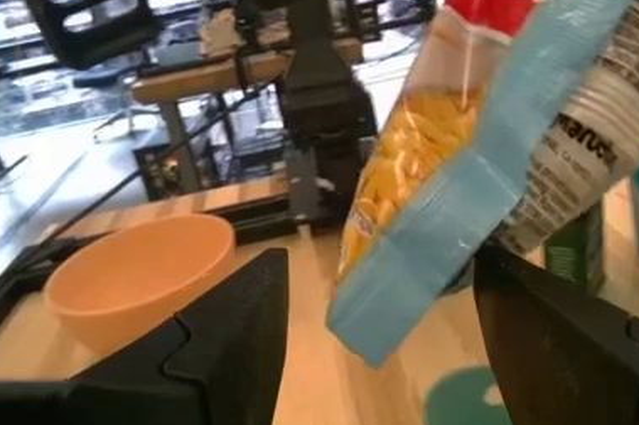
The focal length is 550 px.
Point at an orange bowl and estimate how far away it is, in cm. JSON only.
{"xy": [137, 275], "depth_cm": 49.3}
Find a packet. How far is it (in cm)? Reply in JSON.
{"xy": [493, 81], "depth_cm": 9.6}
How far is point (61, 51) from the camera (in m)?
0.15
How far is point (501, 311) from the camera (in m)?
0.09
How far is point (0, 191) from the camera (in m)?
3.97
